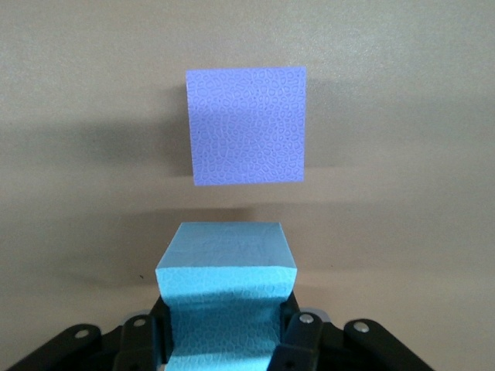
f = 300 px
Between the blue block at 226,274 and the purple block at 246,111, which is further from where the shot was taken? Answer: purple block
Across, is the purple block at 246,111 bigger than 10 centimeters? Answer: No.
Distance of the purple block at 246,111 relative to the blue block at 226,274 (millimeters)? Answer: 75
